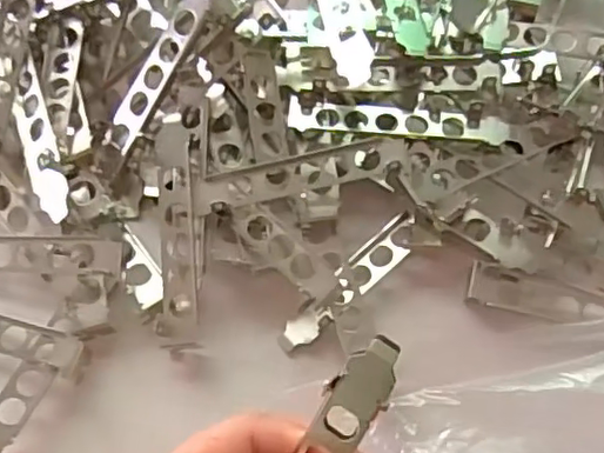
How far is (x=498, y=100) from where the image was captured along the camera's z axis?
37.9 centimetres

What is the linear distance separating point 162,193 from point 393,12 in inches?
6.15

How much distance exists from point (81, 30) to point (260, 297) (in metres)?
0.178

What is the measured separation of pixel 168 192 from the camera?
0.363 metres

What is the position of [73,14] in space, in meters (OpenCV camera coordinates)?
(-0.122, -0.110, 0.400)

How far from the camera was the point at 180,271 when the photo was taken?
34.9 cm

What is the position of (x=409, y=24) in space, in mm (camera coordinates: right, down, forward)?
(58, -104, 379)

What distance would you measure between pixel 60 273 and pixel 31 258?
19 millimetres

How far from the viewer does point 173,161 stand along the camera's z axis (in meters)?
0.368

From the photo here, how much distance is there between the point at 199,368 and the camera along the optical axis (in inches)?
13.54

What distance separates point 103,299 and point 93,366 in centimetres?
3.4

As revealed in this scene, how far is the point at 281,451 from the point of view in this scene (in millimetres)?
244

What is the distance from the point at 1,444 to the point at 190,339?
0.332 ft

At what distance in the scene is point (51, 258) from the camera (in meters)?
0.355

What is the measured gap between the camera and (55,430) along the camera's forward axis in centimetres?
33.2

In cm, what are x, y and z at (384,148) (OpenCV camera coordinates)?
(4.3, -3.7, 35.4)

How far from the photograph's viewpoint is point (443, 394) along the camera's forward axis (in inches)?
10.18

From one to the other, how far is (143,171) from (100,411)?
12.6 centimetres
